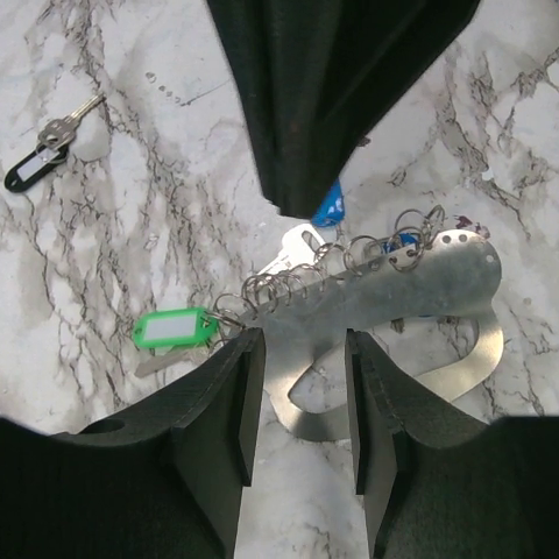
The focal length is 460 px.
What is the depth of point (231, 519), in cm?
11.6
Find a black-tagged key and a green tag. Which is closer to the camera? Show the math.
Black-tagged key: pixel (43, 160), depth ~ 29.8 cm
Green tag: pixel (185, 326), depth ~ 25.5 cm
Depths: 25.5 < 29.8
Closer: green tag
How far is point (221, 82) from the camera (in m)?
0.303
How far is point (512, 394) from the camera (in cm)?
22.6
